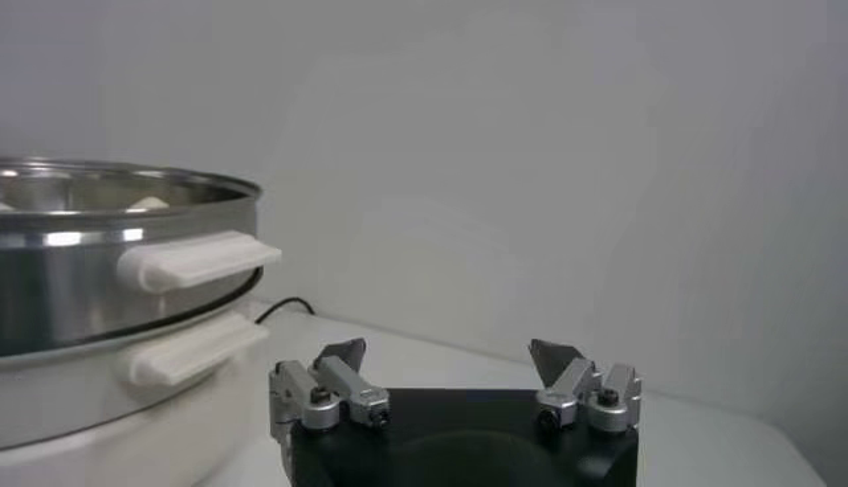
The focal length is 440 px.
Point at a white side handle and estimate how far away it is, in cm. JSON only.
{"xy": [196, 260], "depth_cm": 24.8}
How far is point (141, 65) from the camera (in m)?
0.691
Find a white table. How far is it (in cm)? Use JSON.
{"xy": [690, 425], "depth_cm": 48.6}
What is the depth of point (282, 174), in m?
0.644
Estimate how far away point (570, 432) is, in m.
0.144
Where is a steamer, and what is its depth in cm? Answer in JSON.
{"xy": [92, 273], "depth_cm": 22.9}
